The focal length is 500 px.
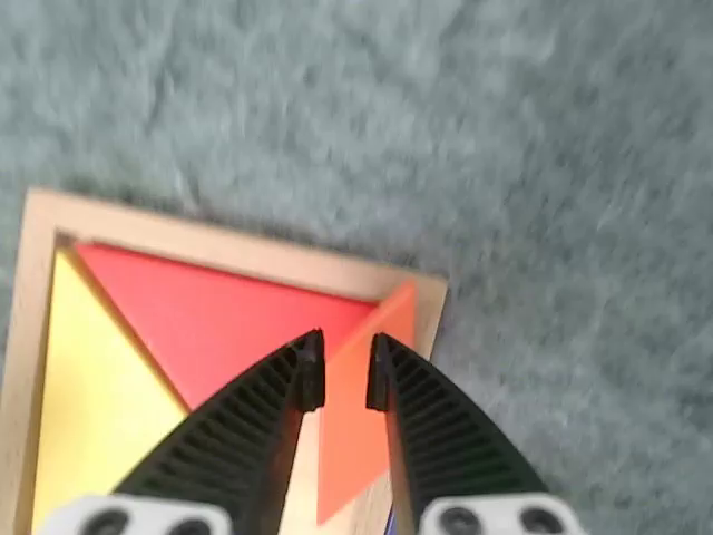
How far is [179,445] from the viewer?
86mm

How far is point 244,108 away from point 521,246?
0.090m

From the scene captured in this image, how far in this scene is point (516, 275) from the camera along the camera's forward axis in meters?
0.152

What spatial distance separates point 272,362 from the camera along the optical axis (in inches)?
4.36

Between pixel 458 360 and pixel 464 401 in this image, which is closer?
pixel 464 401

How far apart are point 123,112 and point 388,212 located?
3.22 inches

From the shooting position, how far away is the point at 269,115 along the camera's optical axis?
0.477 ft

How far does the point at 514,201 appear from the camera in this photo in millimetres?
148

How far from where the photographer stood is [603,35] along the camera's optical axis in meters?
0.139

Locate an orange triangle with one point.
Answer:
(351, 435)

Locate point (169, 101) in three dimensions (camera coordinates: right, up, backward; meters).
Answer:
(-0.052, 0.046, -0.146)

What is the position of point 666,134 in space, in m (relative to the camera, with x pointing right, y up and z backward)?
(0.089, 0.036, -0.143)

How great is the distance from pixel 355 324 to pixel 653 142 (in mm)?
99

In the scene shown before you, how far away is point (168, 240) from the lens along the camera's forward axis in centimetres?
14.4

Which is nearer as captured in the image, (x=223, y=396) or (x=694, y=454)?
(x=223, y=396)

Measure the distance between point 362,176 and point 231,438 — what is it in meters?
0.085

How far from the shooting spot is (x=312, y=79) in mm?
143

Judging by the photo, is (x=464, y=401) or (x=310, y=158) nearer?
(x=464, y=401)
